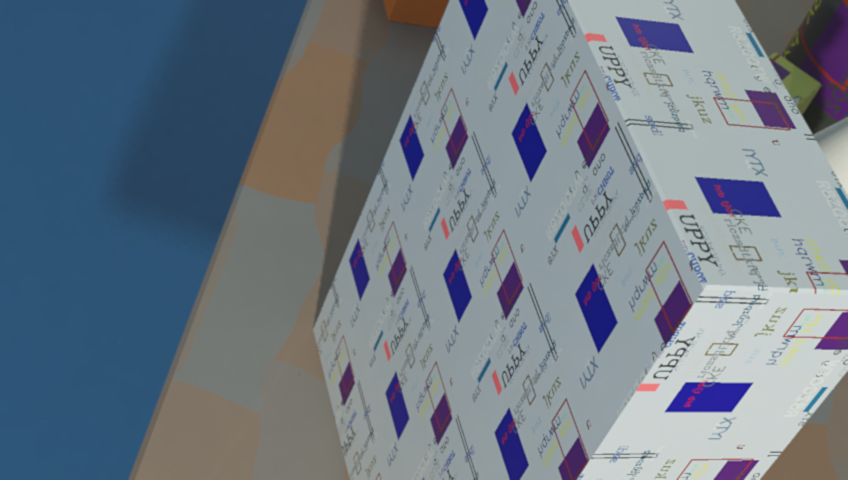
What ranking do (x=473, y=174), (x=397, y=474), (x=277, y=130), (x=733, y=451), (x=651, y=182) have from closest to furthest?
(x=651, y=182), (x=733, y=451), (x=473, y=174), (x=397, y=474), (x=277, y=130)

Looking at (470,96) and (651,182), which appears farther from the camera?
(470,96)

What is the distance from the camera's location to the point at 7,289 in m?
1.396

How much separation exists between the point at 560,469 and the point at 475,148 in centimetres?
10.6

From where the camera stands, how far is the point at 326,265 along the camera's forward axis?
0.603 meters

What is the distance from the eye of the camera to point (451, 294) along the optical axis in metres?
0.458

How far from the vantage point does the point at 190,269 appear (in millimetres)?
1487

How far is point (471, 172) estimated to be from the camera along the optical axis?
0.449 meters

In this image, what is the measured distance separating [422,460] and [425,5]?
1.030ft

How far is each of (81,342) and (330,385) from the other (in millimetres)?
873

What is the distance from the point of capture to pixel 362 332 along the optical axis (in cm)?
52.7

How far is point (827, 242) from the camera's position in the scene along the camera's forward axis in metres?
0.358

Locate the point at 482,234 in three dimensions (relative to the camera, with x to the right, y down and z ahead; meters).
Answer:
(0.017, -0.002, 0.439)

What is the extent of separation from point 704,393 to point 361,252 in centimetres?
19.2

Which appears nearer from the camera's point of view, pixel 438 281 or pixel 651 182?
pixel 651 182

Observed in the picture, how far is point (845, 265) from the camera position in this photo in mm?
354

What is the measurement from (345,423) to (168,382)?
0.065 meters

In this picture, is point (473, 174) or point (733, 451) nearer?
point (733, 451)

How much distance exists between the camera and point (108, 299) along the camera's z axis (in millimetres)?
1426

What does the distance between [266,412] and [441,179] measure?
0.412 feet

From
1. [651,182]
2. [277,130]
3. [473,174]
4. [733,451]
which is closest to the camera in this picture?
[651,182]

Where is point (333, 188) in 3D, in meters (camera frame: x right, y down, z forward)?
(-0.038, -0.022, 0.636)

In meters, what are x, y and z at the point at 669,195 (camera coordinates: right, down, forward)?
(0.057, -0.010, 0.351)
